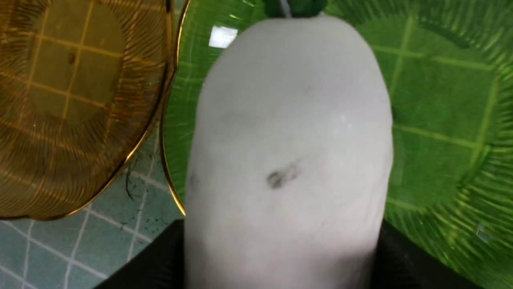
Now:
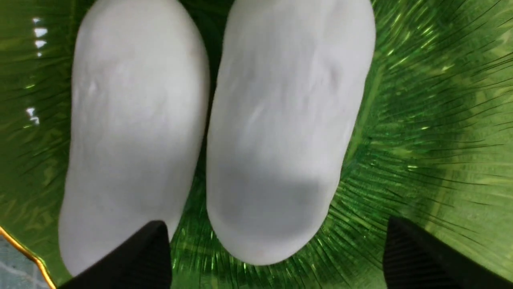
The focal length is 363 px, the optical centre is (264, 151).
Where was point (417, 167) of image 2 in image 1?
out of view
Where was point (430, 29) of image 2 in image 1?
out of view
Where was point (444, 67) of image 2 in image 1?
out of view
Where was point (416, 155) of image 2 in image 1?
out of view
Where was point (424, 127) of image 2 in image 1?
out of view
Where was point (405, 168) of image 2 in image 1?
out of view
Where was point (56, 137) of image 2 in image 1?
hidden
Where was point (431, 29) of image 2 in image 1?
out of view
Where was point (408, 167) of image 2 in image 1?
out of view
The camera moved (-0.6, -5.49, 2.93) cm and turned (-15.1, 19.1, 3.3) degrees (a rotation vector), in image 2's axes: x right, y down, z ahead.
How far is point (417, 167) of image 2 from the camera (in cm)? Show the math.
In image 1: out of view, so can't triangulate
Depth by eye ~ 17.7 cm
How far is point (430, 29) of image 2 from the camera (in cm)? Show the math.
In image 1: out of view, so can't triangulate
Depth by eye ~ 16.3 cm
